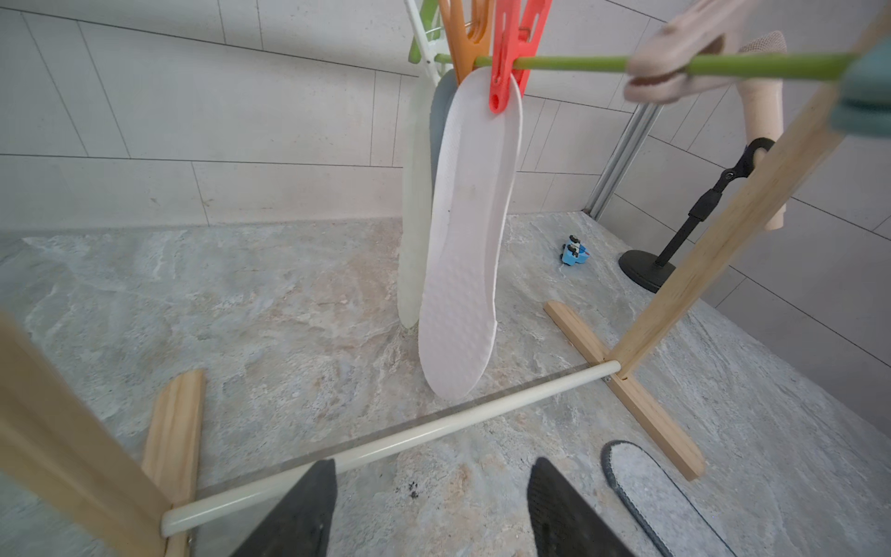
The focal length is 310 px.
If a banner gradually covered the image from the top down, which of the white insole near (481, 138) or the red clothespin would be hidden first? the red clothespin
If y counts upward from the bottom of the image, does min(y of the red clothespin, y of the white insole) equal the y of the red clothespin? no
